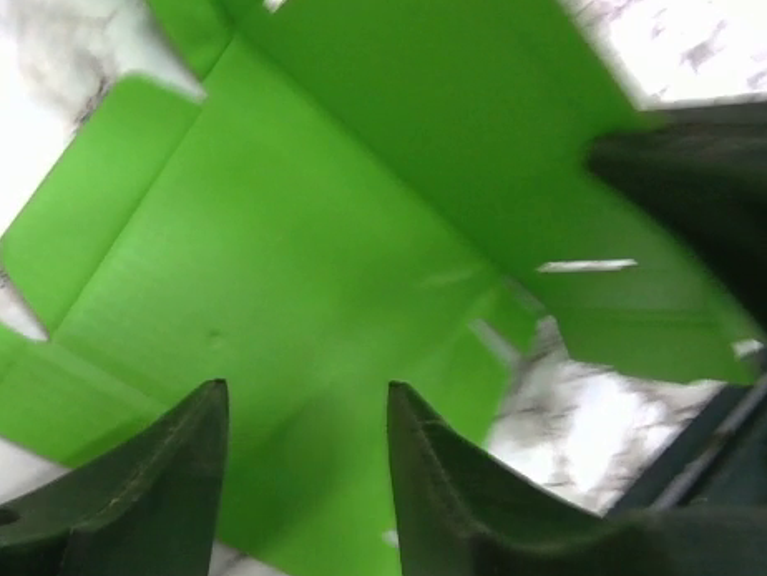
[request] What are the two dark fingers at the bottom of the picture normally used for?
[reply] They are normally used for gripping and holding objects.
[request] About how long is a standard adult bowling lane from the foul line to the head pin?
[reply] It is about 18 metres, or 60 feet, long.
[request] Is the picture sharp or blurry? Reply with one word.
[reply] Blurry
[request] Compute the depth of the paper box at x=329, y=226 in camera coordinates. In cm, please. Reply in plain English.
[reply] Looks like 20.1 cm.
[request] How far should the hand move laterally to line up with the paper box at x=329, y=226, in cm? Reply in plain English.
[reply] It's 0.5 cm right.
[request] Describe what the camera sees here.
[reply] A green sheet of card or thin material with creases and cut flaps, looking like an unfolded or partly folded box, fills most of the view. It lies on a white surface with grey mottled markings. Two dark gripper fingers reach in from the bottom, and a blurry dark object is at the right edge.
